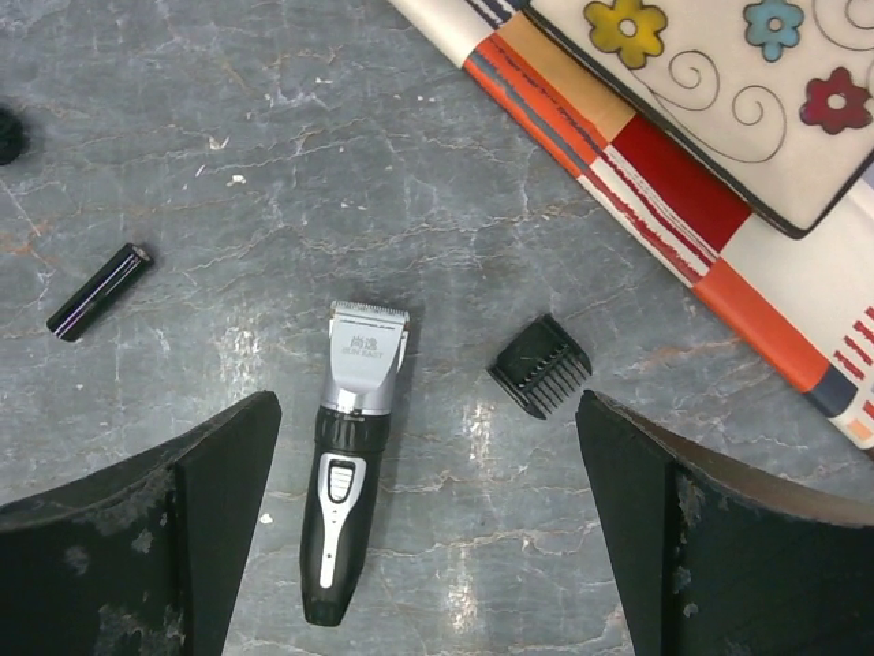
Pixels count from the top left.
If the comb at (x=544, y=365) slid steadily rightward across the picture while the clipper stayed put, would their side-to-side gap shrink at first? no
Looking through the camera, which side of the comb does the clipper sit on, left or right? left
